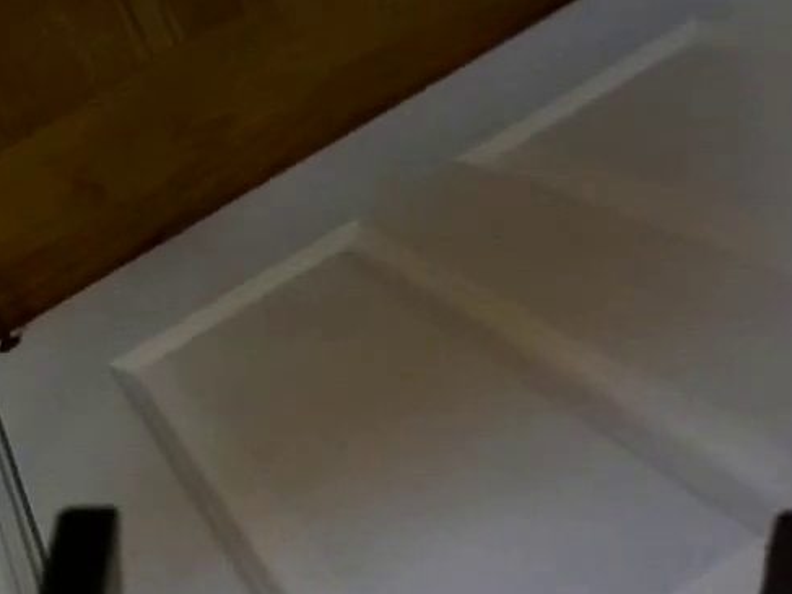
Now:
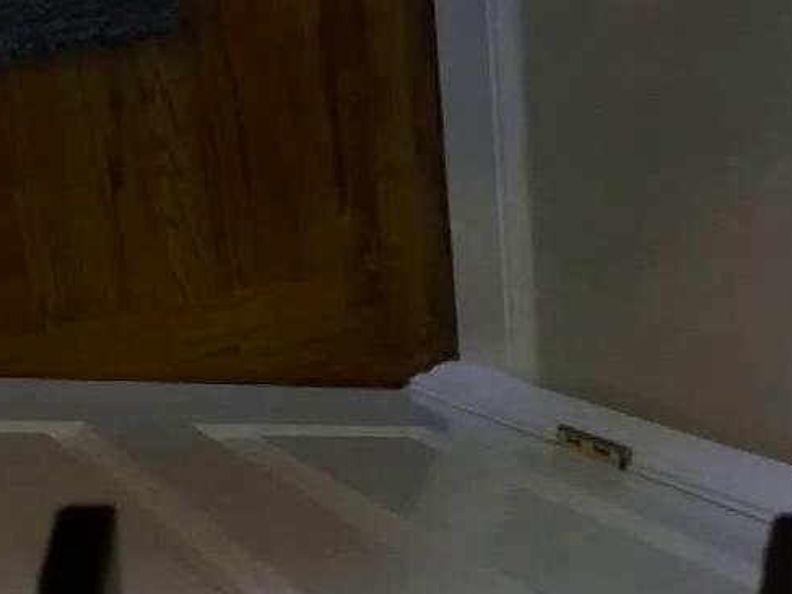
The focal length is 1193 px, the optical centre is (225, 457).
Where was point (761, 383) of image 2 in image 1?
out of view
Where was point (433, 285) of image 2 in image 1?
out of view
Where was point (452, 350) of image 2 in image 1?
out of view
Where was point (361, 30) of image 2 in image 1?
out of view
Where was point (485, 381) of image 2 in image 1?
out of view
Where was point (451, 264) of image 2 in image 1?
out of view
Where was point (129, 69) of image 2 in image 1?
out of view
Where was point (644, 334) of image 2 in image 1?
out of view
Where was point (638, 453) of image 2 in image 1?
out of view
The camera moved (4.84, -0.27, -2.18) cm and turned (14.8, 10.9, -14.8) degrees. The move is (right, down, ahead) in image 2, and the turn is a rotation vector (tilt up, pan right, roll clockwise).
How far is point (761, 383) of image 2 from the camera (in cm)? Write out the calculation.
Match in image 1: out of view, so can't triangulate
Depth: about 104.3 cm
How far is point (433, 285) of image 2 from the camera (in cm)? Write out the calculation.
Match in image 1: out of view, so can't triangulate
Depth: about 142.3 cm
